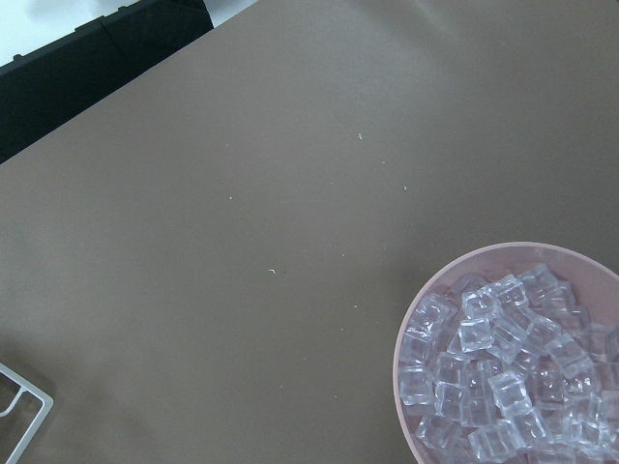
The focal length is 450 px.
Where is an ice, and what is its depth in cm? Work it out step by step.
Position in the image: (474, 331)
Endpoints: (459, 337), (490, 331)
Span in pixels = sqrt((490 - 459)^2 + (337 - 331)^2) = 32 px
Actual span: about 2.5 cm
Distance = focal length * actual span / span in pixels = 450 * 2.5 / 32 = 35.2 cm
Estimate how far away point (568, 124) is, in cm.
46.3
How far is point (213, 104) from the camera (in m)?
0.481
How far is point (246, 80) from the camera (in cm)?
48.7
